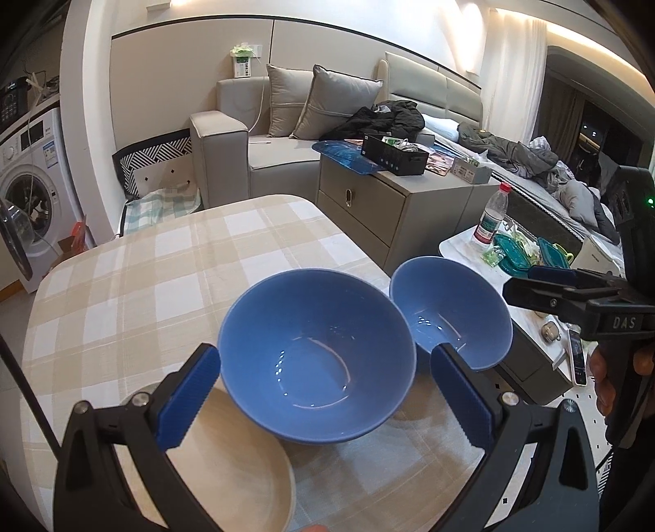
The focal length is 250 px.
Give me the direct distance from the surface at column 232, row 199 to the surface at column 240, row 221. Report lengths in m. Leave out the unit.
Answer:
0.57
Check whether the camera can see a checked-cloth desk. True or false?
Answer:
True
